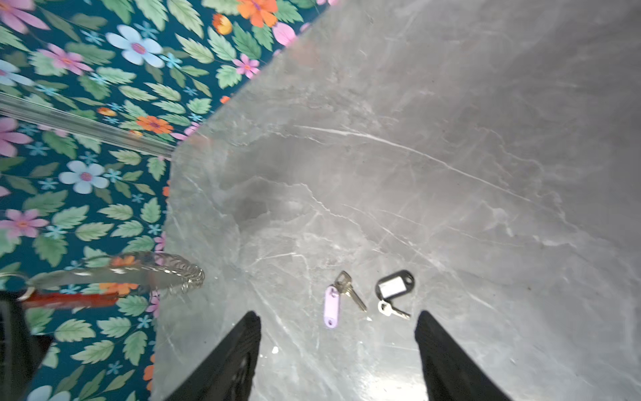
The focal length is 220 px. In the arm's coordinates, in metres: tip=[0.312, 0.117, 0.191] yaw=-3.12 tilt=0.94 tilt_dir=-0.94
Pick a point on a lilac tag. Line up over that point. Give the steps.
Lilac tag: at (332, 295)
Where the gripper would land: (440, 283)
Offset right in the picture ≈ -0.135 m
Offset up in the picture ≈ -0.022 m
Picture right, in the arm's axes = (cos(yaw), sin(yaw)) = (cos(-3.12), sin(-3.12)) = (-1.000, -0.022)
Picture up, in the arm's axes = (-sin(yaw), cos(yaw)) = (0.022, -1.000)
Move = offset right · picture right + offset up · picture up = -0.135 · (-1.000, -0.022) + (-0.022) · (0.022, -1.000) = (0.135, 0.025) m
Goal = tip + move = (0.312, 0.117) + (0.135, 0.025) = (0.447, 0.142) m
Length of the move = √(0.135² + 0.025²) = 0.137 m
Lined up already (within 0.02 m)? 0.137 ≥ 0.02, so no
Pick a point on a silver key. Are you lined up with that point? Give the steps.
Silver key: at (386, 308)
Where the gripper would land: (440, 283)
Offset right in the picture ≈ -0.061 m
Offset up in the picture ≈ -0.029 m
Picture right, in the arm's axes = (cos(yaw), sin(yaw)) = (cos(-3.12), sin(-3.12)) = (-1.000, -0.022)
Picture up, in the arm's axes = (-sin(yaw), cos(yaw)) = (0.022, -1.000)
Move = offset right · picture right + offset up · picture up = -0.061 · (-1.000, -0.022) + (-0.029) · (0.022, -1.000) = (0.060, 0.030) m
Goal = tip + move = (0.312, 0.117) + (0.060, 0.030) = (0.372, 0.147) m
Length of the move = √(0.060² + 0.030²) = 0.067 m
Lined up (within 0.02 m)? 0.067 ≥ 0.02, so no
